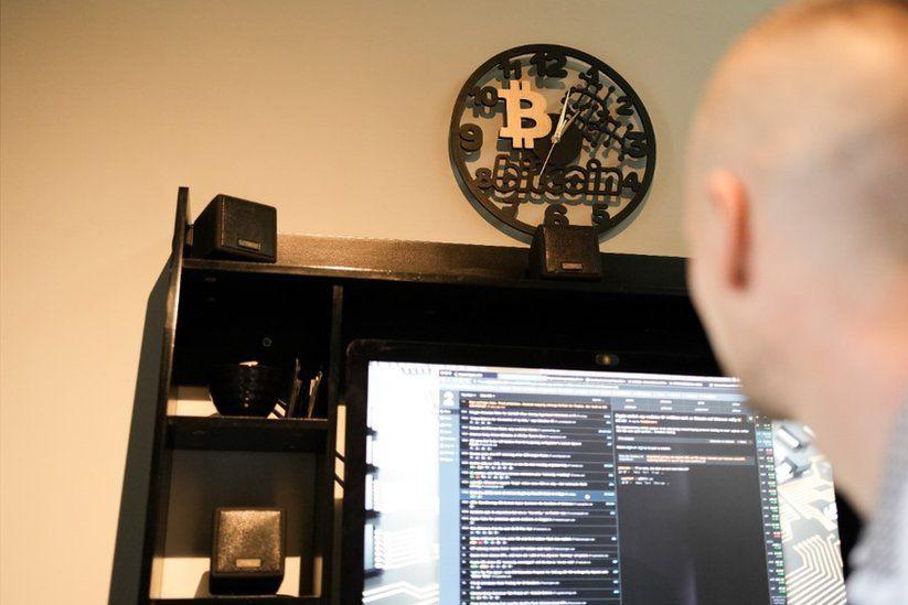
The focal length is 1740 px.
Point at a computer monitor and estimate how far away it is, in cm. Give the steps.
Location: (584, 488)
Endpoints: (350, 435), (835, 524)
Apparent span = sqrt((835 - 350)^2 + (524 - 435)^2) = 493 px
True span ≈ 59.6 cm
Depth = focal length * true span / apparent span = 1740 * 59.6 / 493 = 210.4 cm
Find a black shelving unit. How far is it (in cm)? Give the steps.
Location: (320, 338)
Endpoints: (157, 427), (682, 259)
Apparent span = sqrt((682 - 157)^2 + (427 - 259)^2) = 551 px
True span ≈ 71.3 cm
Depth = focal length * true span / apparent span = 1740 * 71.3 / 551 = 225.2 cm
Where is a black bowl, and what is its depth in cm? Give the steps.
Location: (246, 389)
Endpoints: (210, 390), (286, 385)
Apparent span = sqrt((286 - 210)^2 + (390 - 385)^2) = 76 px
True span ≈ 9.3 cm
Depth = focal length * true span / apparent span = 1740 * 9.3 / 76 = 212.9 cm
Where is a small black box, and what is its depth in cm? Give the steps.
Location: (247, 551)
Endpoints: (239, 593), (255, 508)
Apparent span = sqrt((255 - 239)^2 + (593 - 508)^2) = 86 px
True span ≈ 10.4 cm
Depth = focal length * true span / apparent span = 1740 * 10.4 / 86 = 210.4 cm
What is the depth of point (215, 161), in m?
2.362
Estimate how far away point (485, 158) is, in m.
2.470
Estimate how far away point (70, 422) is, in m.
2.203
